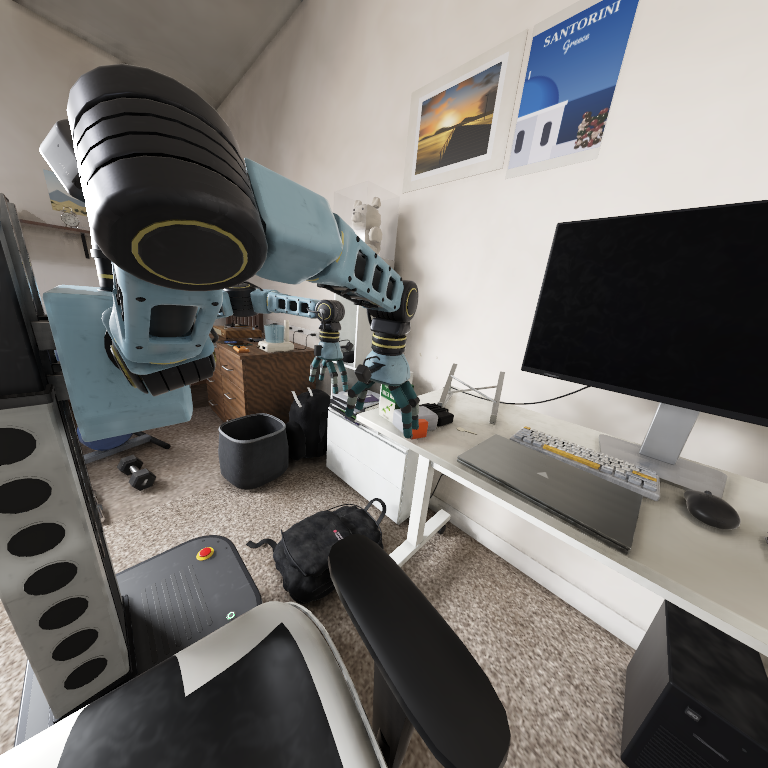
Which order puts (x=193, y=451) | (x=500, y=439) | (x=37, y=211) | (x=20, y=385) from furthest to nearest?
(x=37, y=211), (x=193, y=451), (x=500, y=439), (x=20, y=385)

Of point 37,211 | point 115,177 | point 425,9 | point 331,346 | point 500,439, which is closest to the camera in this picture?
point 115,177

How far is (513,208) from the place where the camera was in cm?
100.3

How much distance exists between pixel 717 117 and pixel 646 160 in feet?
0.424

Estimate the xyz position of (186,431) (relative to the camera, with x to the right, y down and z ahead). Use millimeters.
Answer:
(-1502, 361, 2047)

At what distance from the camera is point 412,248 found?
4.385 ft

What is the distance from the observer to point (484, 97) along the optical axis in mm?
1010

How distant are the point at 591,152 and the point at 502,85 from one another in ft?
1.432

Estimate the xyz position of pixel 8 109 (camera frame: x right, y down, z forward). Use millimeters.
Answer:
(-2703, -1976, 1938)

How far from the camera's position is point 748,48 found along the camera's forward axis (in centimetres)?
62.1

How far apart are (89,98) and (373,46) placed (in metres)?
1.912

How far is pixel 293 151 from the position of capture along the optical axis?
6.230 feet

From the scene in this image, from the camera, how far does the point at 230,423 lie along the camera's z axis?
1.621m

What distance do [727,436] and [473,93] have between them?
1.422m

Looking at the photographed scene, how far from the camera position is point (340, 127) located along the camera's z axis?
155.0 centimetres

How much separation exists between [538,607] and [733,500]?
0.796 metres

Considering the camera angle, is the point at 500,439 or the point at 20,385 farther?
the point at 500,439

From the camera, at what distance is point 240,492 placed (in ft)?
4.889

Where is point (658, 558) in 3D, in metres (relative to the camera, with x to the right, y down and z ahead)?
(0.419, 0.267, 0.411)

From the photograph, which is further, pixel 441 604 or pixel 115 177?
pixel 441 604

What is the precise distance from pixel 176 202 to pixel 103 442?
221.3 cm

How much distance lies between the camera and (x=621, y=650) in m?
0.935

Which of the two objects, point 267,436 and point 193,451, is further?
point 193,451
